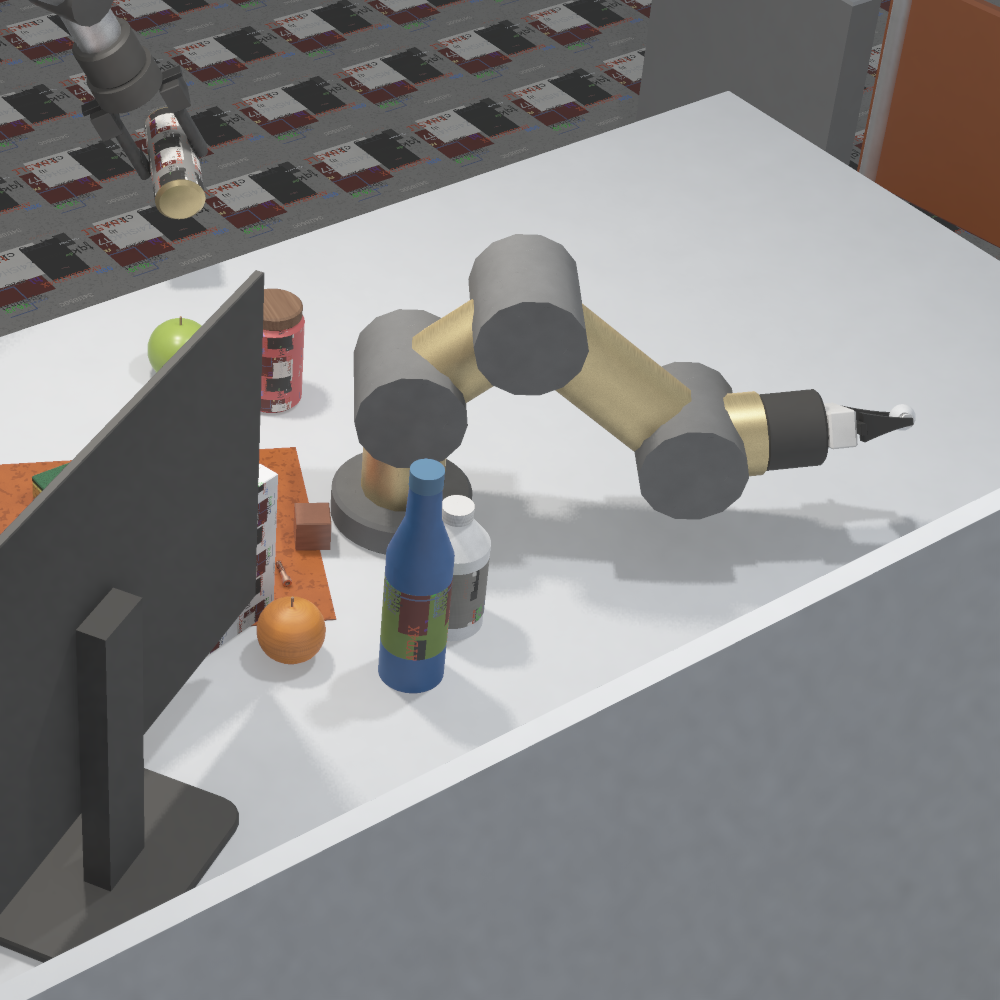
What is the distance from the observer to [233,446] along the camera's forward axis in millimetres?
2007

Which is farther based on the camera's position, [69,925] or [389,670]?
[389,670]

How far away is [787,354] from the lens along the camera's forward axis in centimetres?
268.4

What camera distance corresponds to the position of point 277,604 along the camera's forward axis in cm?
220.3

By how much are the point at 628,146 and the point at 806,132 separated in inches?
35.48

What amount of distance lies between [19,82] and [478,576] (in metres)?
2.752

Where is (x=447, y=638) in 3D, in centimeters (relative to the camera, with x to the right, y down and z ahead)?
(-4.8, 12.8, 226.5)

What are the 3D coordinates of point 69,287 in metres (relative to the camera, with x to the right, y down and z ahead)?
(-0.728, -0.359, 4.154)

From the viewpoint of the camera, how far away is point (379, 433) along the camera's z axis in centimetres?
227.5

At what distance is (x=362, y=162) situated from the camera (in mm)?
4557

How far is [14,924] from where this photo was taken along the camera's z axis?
1943 millimetres

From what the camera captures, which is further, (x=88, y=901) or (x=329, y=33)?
(x=329, y=33)

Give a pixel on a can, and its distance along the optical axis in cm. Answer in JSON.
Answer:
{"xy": [173, 167], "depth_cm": 259.1}

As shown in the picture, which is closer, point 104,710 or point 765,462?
point 104,710

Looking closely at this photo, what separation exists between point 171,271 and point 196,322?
5.617ft

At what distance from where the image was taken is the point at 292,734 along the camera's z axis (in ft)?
7.063

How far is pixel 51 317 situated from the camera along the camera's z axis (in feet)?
13.385

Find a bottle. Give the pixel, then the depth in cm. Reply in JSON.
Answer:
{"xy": [417, 588], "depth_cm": 213.1}

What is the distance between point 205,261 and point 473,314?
207.2cm
